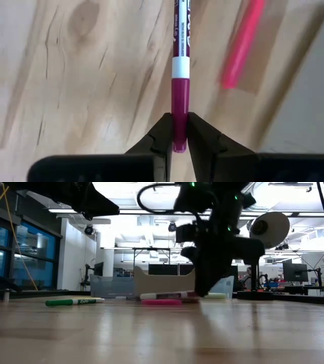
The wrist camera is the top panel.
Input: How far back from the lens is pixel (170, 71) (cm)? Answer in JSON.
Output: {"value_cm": 12.9}
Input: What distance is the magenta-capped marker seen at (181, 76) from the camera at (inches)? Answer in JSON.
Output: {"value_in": 3.9}
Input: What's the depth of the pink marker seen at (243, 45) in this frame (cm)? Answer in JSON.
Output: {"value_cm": 13.4}
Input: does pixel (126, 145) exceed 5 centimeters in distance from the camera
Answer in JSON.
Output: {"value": true}
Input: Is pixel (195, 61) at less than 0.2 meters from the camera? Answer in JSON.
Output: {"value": true}
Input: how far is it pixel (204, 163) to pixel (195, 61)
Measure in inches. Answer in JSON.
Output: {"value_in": 3.3}
